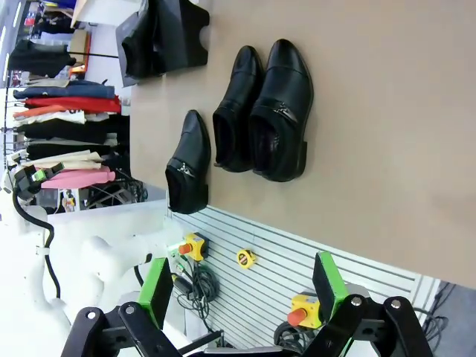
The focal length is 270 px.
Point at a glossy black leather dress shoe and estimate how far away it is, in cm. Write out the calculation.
Pixel: (187, 167)
Edges: (185, 213), (191, 110)
Size in pixels = √((191 - 185)² + (213 - 110)²) = 103 px
True size ≈ 27.3 cm
Distance from the camera = focal length × true size / size in pixels = 270 × 27.3 / 103 = 71.6 cm
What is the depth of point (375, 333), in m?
0.088
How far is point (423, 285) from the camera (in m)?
0.452
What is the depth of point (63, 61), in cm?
153.1
